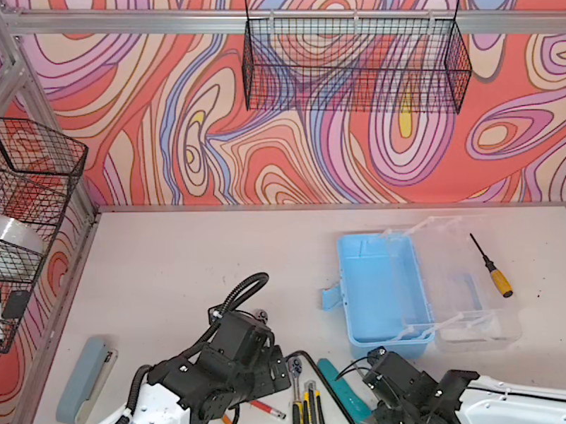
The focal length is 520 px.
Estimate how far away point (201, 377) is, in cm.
58.9
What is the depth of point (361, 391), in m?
0.94
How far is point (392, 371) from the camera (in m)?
0.70
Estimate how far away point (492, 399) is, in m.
0.59
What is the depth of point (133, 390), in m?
0.54
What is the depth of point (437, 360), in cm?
98.9
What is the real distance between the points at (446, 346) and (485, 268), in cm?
16.7
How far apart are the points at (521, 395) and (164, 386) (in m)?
0.39
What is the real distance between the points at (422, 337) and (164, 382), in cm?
50.4
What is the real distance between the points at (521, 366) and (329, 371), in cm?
36.4
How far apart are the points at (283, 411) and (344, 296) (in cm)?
24.0
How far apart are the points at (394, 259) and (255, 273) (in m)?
0.52
